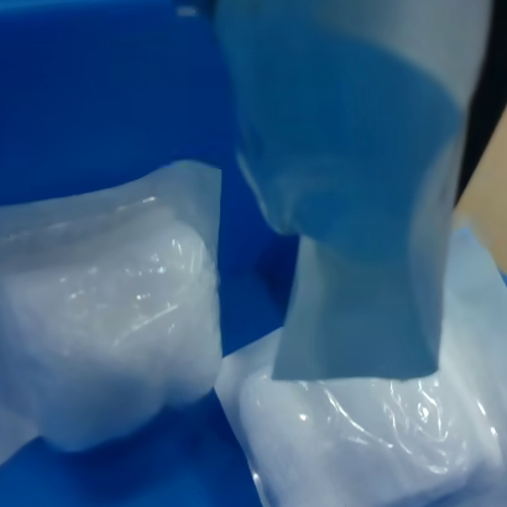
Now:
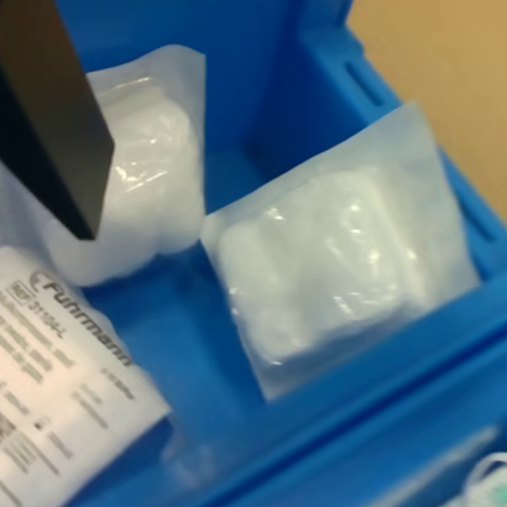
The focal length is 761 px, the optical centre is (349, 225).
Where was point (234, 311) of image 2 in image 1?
[258, 477]
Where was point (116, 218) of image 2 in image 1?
[117, 364]
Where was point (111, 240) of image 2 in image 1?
[111, 392]
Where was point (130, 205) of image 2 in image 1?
[134, 348]
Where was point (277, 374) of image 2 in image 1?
out of view
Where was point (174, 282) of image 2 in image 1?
[183, 439]
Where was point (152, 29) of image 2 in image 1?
[163, 138]
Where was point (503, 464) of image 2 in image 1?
out of view
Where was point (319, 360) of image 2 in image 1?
out of view
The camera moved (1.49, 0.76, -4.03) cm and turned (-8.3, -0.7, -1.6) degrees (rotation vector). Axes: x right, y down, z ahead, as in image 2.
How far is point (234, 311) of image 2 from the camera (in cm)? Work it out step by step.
In image 1: (258, 477)
Lens distortion: small
Without the rotation = (258, 477) rotated by (8.3, 0.7, 1.6) degrees = (265, 357)
Disparity in y = 357 − 311 = 46 px
Pixels from centre = 357 − 225 = 132 px
Depth = (focal length × move down − pixels from centre × move ahead) ÷ disparity = (761 × 0.76 − 132 × (-4.03)) ÷ 46 = (578.36 − (-531.96)) ÷ 46 = 1110.32 ÷ 46 = 24.1 cm
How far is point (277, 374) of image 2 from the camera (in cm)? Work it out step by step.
In image 1: out of view, so can't triangulate
Depth by eye ≈ 23.6 cm
